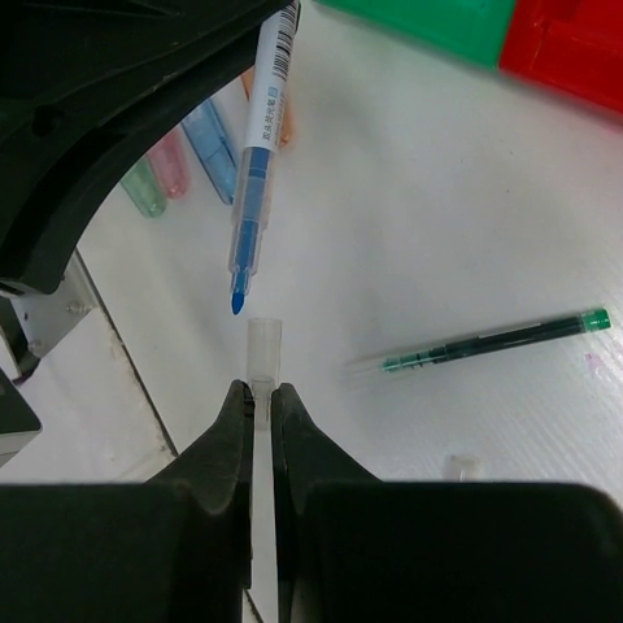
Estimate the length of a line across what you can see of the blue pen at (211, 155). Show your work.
Physical size ≈ 2.5 cm
Edges: (200, 161), (232, 145)
Size in the image = √((232 - 200)² + (161 - 145)²) = 36 px
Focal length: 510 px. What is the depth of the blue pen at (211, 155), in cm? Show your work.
Distance from the camera = focal length · physical size / size in the image = 510 · 2.5 / 36 = 35.4 cm
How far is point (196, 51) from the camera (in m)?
0.137
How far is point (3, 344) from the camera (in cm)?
47.4
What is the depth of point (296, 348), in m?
0.325
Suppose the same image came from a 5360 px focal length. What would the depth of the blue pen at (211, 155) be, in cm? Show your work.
Distance from the camera = focal length · physical size / size in the image = 5360 · 2.5 / 36 = 372.2 cm
